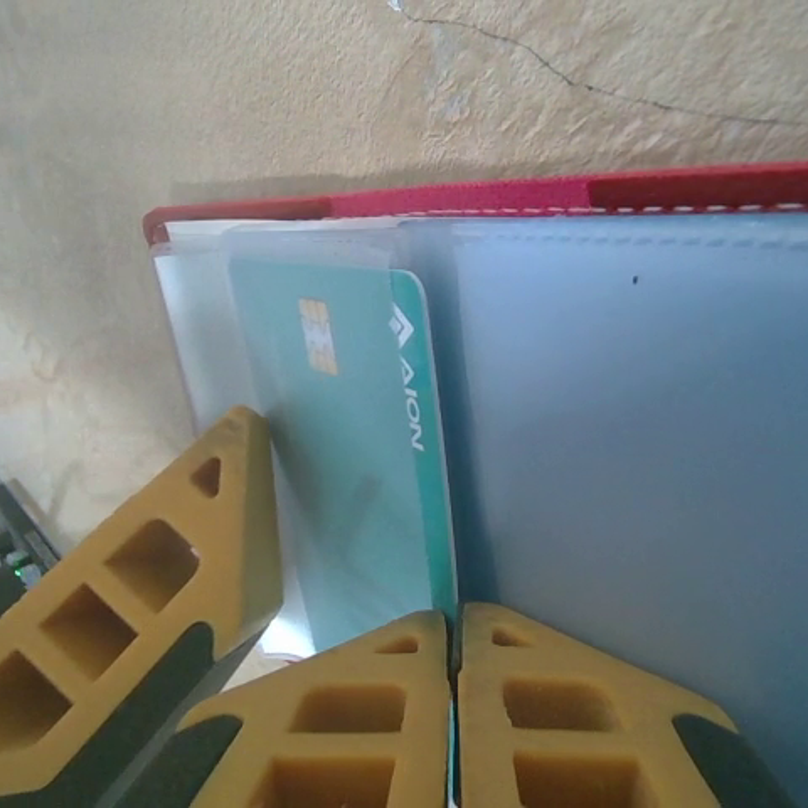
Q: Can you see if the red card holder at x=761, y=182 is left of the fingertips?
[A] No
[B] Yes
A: [A] No
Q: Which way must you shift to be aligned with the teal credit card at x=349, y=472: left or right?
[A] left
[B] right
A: [A] left
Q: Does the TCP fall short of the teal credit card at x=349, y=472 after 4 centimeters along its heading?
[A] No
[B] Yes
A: [A] No
